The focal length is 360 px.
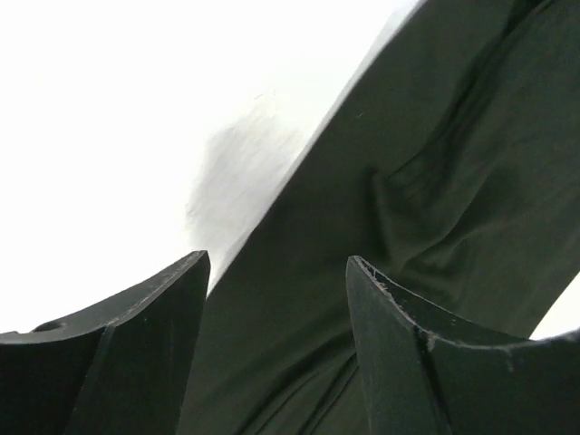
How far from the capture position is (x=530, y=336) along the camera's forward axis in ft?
0.90

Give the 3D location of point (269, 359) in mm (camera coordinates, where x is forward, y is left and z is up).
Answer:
(224, 12, -87)

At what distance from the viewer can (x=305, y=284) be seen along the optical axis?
0.715ft

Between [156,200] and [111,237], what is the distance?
3.2cm

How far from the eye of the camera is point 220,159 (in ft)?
0.65

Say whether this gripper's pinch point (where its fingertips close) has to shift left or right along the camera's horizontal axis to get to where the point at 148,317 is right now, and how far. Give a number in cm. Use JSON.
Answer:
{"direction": "left", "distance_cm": 2.9}

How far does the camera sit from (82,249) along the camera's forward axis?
0.635ft

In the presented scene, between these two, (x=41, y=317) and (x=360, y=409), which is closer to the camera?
(x=41, y=317)

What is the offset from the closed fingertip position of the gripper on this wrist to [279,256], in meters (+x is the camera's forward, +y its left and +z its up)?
(0.061, 0.000, -0.004)

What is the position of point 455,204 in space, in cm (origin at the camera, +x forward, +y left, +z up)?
(23.1, -10.9, 1.1)

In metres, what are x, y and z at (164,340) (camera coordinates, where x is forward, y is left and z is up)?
(0.096, 0.034, -0.032)

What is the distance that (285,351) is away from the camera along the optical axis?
0.738 ft

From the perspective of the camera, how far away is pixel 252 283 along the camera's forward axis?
210 millimetres

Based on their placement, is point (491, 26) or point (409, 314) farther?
point (491, 26)

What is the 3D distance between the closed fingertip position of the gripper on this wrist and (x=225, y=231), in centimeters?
6.8

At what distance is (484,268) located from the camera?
25.0 cm

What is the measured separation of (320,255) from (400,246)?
56 mm

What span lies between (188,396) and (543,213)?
10.58 inches

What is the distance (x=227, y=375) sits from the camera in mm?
220

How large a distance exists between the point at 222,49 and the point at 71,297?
0.524 ft

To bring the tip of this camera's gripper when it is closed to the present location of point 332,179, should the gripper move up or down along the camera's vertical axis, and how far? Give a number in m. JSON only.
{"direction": "up", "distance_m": 0.041}

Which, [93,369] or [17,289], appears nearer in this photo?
[93,369]

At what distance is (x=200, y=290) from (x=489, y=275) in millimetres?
213

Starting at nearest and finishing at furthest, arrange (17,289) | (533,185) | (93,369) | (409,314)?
(93,369), (409,314), (17,289), (533,185)

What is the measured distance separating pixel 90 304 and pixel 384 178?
18.6 centimetres

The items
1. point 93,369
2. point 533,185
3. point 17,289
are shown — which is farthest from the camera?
point 533,185

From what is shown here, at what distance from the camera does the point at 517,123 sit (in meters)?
0.23
